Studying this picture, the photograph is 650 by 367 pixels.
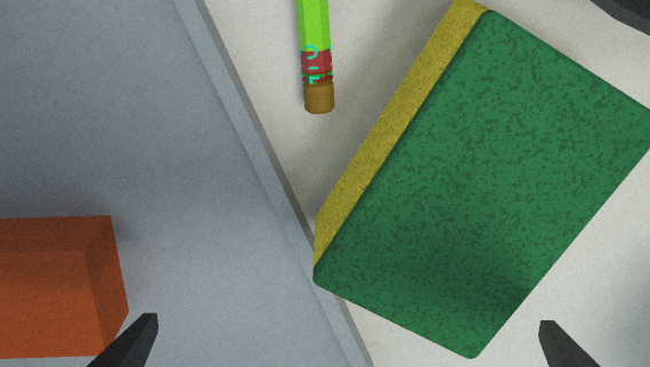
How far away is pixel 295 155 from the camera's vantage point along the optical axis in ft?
0.632

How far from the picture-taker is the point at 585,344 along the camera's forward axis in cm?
22.3

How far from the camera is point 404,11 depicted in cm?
17.4

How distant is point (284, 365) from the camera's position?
0.224 meters

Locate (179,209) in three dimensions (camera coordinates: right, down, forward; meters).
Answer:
(-0.049, 0.008, 0.198)

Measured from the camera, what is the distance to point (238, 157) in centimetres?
19.0

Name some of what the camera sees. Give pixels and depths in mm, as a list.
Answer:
- sponge [476, 180]: 153 mm
- tray [86, 115]: 185 mm

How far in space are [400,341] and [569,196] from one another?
3.78 inches

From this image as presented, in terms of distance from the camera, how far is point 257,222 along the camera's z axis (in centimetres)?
19.9

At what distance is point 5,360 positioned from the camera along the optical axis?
22.4 centimetres

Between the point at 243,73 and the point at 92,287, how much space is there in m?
0.081

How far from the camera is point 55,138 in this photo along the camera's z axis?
18.8cm

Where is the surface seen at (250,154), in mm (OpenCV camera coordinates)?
(-23, -9, 181)
